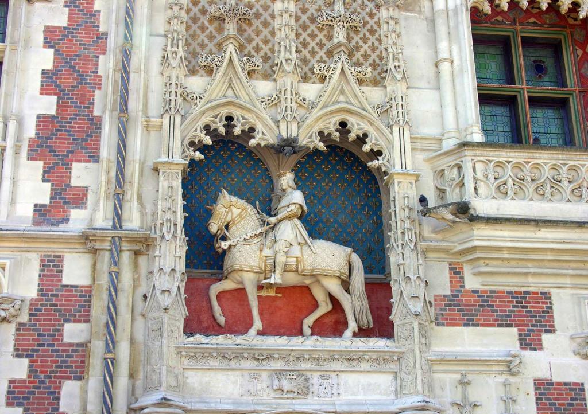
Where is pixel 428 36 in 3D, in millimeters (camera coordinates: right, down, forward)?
(1929, -2458, 14617)

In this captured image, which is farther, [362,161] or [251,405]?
[362,161]

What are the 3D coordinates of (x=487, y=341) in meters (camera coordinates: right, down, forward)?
(2.44, 1.70, 12.83)

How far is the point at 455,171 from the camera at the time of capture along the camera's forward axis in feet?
44.1

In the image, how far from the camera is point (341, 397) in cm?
1222

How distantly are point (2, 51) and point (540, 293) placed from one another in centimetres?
781

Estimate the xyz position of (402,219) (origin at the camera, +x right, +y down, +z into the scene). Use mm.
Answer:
(1413, 160, 13195)

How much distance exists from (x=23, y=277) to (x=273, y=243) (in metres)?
3.11

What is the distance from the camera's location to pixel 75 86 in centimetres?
1341

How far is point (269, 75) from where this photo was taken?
1399 centimetres

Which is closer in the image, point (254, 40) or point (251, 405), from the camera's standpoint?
point (251, 405)

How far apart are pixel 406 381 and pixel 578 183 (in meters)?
3.63

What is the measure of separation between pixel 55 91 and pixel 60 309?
3.00m

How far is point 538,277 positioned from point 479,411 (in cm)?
201

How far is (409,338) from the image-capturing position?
12539 millimetres

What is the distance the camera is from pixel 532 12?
611 inches

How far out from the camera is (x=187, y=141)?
13.3m

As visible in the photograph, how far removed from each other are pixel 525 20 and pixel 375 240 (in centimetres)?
433

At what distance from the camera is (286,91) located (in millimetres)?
13719

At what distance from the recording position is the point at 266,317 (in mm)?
13102
